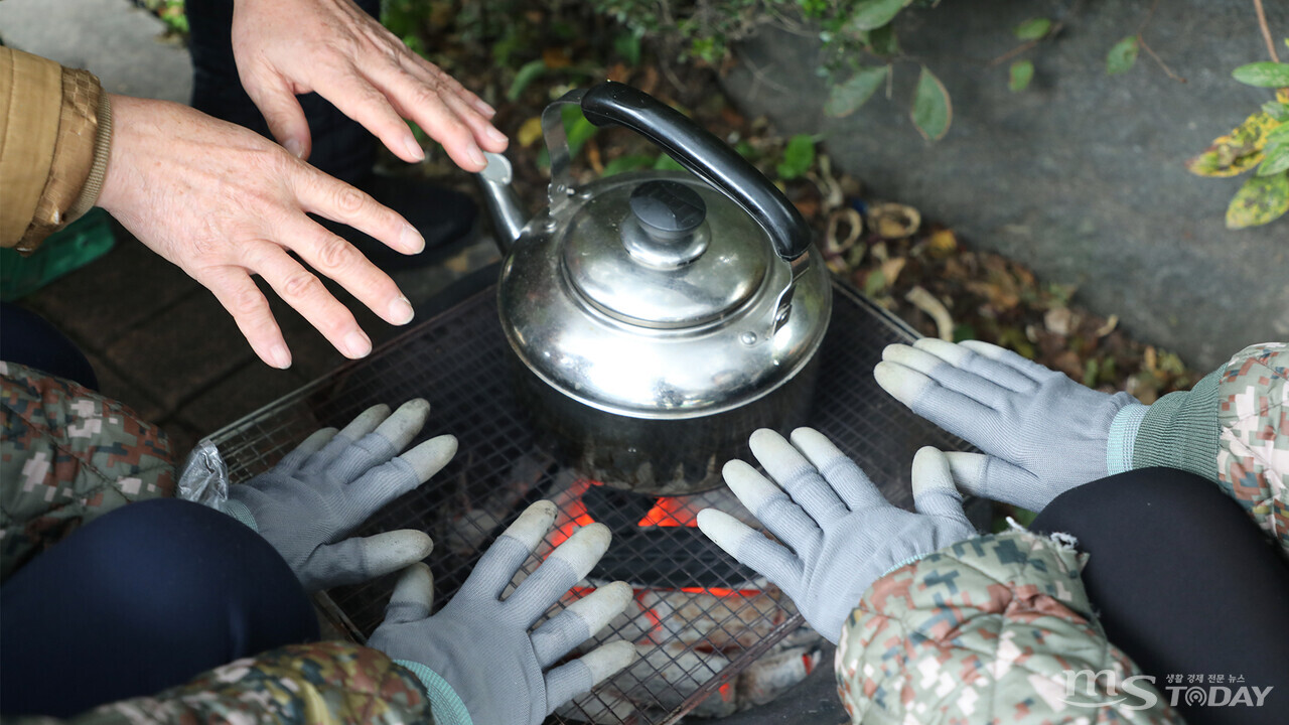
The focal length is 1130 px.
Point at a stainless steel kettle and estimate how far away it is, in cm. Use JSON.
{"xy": [658, 302], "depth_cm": 69.5}
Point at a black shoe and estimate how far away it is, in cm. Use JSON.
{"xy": [422, 214], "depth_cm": 113.2}
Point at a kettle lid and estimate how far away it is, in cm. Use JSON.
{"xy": [663, 252], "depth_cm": 70.0}
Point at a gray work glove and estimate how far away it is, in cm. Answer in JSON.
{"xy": [830, 522], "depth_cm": 68.0}
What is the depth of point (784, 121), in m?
1.301
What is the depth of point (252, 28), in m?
0.774
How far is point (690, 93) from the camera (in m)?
1.337
